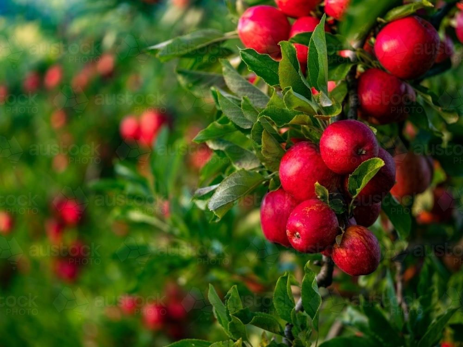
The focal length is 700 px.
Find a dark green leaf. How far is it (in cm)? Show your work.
Location: (234, 190)
Endpoints: (209, 209), (256, 172)
Apparent size = √((256 − 209)² + (209 − 172)²) = 60 px
True size ≈ 6.7 cm
Depth = focal length × true size ÷ apparent size = 700 × 6.7 ÷ 60 = 78.2 cm
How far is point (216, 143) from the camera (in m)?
0.847
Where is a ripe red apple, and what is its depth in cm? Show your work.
Location: (407, 47)
Endpoints: (379, 60), (437, 32)
Apparent size = √((437 − 379)² + (60 − 32)²) = 64 px
True size ≈ 7.5 cm
Depth = focal length × true size ÷ apparent size = 700 × 7.5 ÷ 64 = 82.0 cm
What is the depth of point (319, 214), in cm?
70.8
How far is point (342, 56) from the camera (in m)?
0.827
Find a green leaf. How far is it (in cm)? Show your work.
Location: (318, 59)
Endpoints: (323, 14), (323, 104)
Apparent size = 104 − 14 = 90 px
True size ≈ 9.6 cm
Depth = focal length × true size ÷ apparent size = 700 × 9.6 ÷ 90 = 74.7 cm
